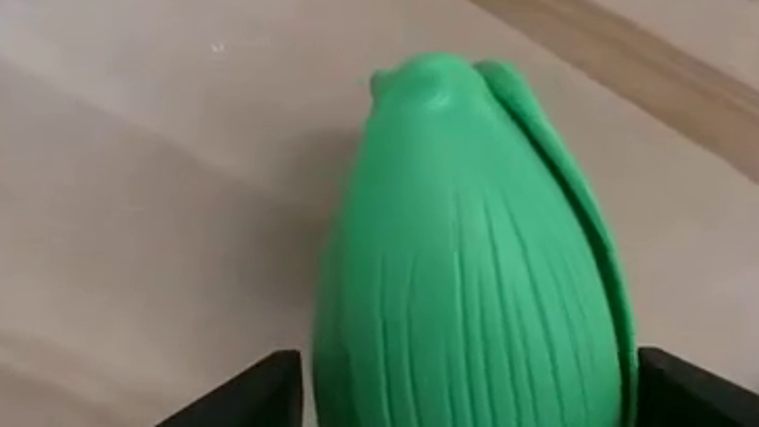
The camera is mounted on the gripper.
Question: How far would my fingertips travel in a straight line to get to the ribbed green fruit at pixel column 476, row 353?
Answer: ~2.4 cm

